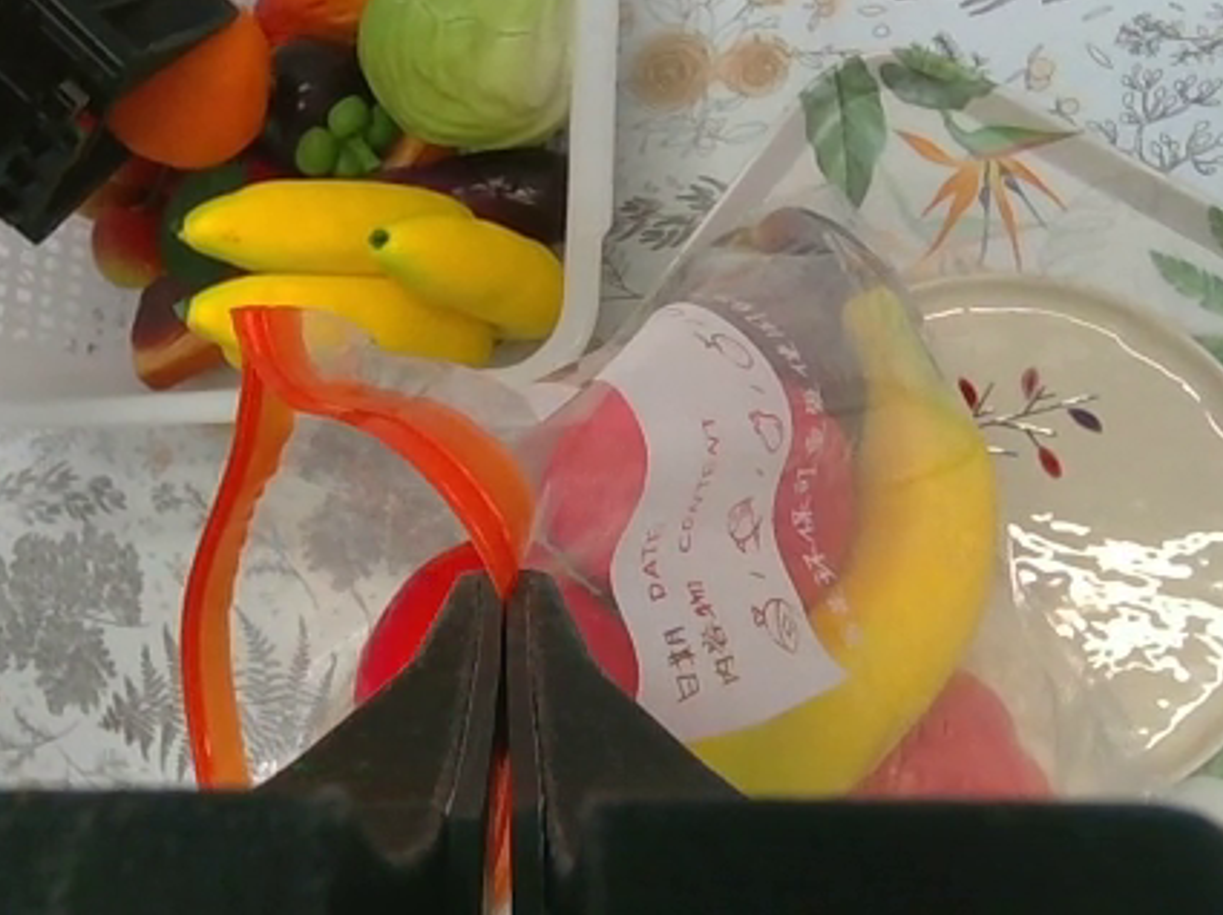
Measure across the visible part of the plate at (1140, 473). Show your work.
True size ≈ 17.5 cm
Edge pixels: (1067, 282), (1220, 747)
Size in the image = sqrt((1220 - 1067)^2 + (747 - 282)^2) = 490 px
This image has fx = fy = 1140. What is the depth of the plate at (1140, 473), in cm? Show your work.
Distance = focal length * true size / size in the image = 1140 * 17.5 / 490 = 40.7 cm
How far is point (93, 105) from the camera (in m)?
0.39
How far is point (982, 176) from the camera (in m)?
0.46
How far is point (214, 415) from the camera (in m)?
0.48
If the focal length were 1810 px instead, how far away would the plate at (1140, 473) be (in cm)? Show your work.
Distance = focal length * true size / size in the image = 1810 * 17.5 / 490 = 64.6 cm
